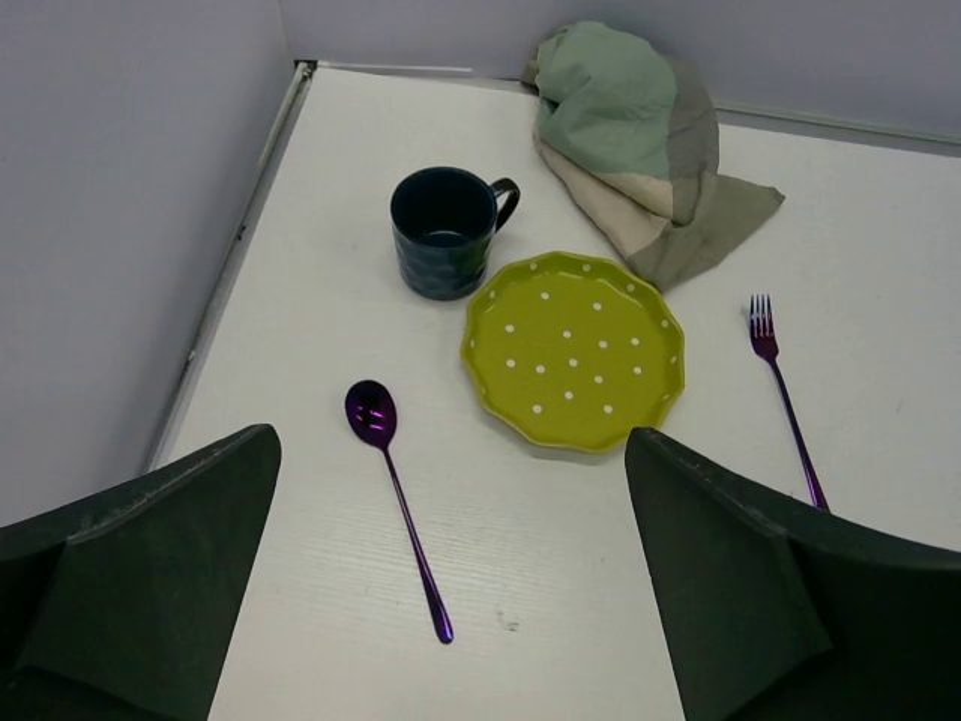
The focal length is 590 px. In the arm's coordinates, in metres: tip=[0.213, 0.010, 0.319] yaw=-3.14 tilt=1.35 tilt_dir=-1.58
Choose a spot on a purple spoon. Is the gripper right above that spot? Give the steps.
Purple spoon: at (370, 412)
Where the gripper would land: (444, 584)
Offset right in the picture ≈ -0.063 m
Offset up in the picture ≈ 0.128 m
Picture right, in the arm's axes = (cos(yaw), sin(yaw)) = (cos(-3.14), sin(-3.14)) = (-1.000, -0.002)
Picture up, in the arm's axes = (-sin(yaw), cos(yaw)) = (0.002, -1.000)
Move = offset right · picture right + offset up · picture up = -0.063 · (-1.000, -0.002) + 0.128 · (0.002, -1.000) = (0.063, -0.128) m
Target = tip + move = (0.213, 0.010) + (0.063, -0.128) = (0.276, -0.118) m
Distance to move = √(0.063² + (-0.128)²) = 0.143 m
Lined up (within 0.02 m)? 0.143 ≥ 0.02, so no
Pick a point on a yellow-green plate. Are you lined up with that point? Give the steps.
Yellow-green plate: at (574, 350)
Where the gripper would land: (444, 584)
Offset right in the picture ≈ 0.107 m
Offset up in the picture ≈ 0.194 m
Picture right, in the arm's axes = (cos(yaw), sin(yaw)) = (cos(-3.14), sin(-3.14)) = (-1.000, -0.002)
Picture up, in the arm's axes = (-sin(yaw), cos(yaw)) = (0.002, -1.000)
Move = offset right · picture right + offset up · picture up = 0.107 · (-1.000, -0.002) + 0.194 · (0.002, -1.000) = (-0.107, -0.194) m
Target = tip + move = (0.213, 0.010) + (-0.107, -0.194) = (0.106, -0.184) m
Distance to move = √((-0.107)² + (-0.194)²) = 0.222 m
Lined up (within 0.02 m)? 0.222 ≥ 0.02, so no
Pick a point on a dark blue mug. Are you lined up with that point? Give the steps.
Dark blue mug: at (443, 232)
Where the gripper would land: (444, 584)
Offset right in the picture ≈ -0.011 m
Offset up in the picture ≈ 0.308 m
Picture right, in the arm's axes = (cos(yaw), sin(yaw)) = (cos(-3.14), sin(-3.14)) = (-1.000, -0.002)
Picture up, in the arm's axes = (-sin(yaw), cos(yaw)) = (0.002, -1.000)
Move = offset right · picture right + offset up · picture up = -0.011 · (-1.000, -0.002) + 0.308 · (0.002, -1.000) = (0.012, -0.308) m
Target = tip + move = (0.213, 0.010) + (0.012, -0.308) = (0.225, -0.298) m
Distance to move = √(0.012² + (-0.308)²) = 0.308 m
Lined up (within 0.02 m)? 0.308 ≥ 0.02, so no
